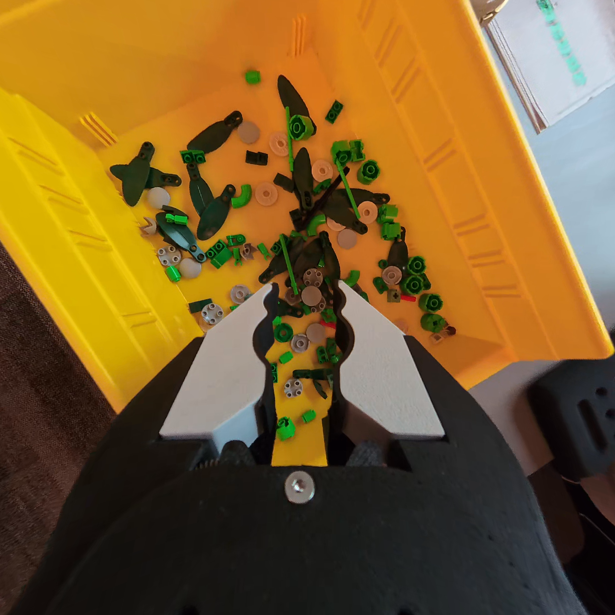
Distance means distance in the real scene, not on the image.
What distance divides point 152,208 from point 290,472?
21.1 centimetres

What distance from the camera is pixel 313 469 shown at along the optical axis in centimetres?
5.3

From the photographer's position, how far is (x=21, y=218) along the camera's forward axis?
0.339ft

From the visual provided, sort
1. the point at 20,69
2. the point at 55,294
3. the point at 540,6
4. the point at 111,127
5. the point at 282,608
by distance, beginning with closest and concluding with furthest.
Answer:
the point at 282,608, the point at 55,294, the point at 20,69, the point at 111,127, the point at 540,6

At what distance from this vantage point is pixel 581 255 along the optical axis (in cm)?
24.2

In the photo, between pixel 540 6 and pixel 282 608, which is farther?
pixel 540 6

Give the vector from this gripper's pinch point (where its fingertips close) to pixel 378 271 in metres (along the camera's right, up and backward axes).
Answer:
(0.060, 0.016, -0.065)

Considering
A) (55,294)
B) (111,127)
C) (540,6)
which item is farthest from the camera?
(540,6)

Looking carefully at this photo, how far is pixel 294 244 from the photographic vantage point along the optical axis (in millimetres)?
201

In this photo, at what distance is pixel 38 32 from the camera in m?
0.12

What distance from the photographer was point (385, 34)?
0.479ft

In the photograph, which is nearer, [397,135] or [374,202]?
[397,135]

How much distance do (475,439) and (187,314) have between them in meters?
0.18

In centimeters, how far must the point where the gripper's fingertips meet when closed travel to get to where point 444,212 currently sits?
10.7

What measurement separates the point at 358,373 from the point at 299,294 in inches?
5.18

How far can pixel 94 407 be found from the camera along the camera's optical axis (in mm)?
870

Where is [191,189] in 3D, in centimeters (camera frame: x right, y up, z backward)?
(-8.5, 8.7, -19.0)

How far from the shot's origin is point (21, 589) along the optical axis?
0.88 m

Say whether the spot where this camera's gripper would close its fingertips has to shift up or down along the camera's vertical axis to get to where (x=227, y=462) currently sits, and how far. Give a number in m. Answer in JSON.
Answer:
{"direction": "down", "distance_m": 0.049}

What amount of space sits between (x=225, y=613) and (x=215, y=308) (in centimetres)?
17.7

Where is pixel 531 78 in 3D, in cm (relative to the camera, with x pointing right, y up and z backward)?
(19.5, 19.9, -22.5)

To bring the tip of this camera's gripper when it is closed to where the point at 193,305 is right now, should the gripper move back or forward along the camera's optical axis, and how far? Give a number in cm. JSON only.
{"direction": "forward", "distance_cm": 4.3}

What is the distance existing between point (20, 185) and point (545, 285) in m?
0.26

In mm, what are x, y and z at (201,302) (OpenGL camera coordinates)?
(-81, 4, -198)

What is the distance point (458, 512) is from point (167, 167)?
243mm

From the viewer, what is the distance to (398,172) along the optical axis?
0.19 metres

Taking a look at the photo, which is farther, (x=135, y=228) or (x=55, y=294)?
(x=135, y=228)
